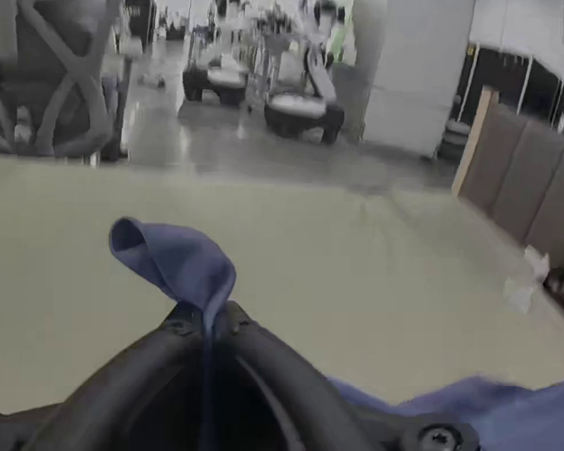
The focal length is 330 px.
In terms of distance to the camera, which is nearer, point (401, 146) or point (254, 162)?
point (254, 162)

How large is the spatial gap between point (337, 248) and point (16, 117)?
0.890 m

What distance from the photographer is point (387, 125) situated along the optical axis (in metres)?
3.041

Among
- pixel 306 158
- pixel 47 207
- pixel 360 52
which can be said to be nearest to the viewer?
pixel 47 207

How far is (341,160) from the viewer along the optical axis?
267.5 centimetres

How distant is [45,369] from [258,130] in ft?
9.003

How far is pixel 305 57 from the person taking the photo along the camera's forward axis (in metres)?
2.610

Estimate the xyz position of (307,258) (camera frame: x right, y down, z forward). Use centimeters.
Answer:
(4.8, 6.0, 60.4)

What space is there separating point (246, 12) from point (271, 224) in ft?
9.801

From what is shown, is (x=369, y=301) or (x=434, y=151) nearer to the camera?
(x=369, y=301)

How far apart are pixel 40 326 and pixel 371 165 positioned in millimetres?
2727

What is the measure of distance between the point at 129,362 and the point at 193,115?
9.908 ft

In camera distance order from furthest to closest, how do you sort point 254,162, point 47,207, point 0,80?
point 254,162, point 0,80, point 47,207

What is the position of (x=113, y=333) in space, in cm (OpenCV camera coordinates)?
(-19.7, 14.1, 35.6)

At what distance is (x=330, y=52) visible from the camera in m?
2.657

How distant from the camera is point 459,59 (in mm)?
2740

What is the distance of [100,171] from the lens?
25.75 inches

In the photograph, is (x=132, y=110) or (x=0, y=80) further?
(x=132, y=110)

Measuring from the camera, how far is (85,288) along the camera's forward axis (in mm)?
393

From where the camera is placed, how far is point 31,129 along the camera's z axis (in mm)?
691

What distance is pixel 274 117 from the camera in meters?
2.747

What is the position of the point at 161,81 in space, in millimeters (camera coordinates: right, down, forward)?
(-1491, -1819, 3665)

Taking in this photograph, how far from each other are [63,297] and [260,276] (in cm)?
29.7
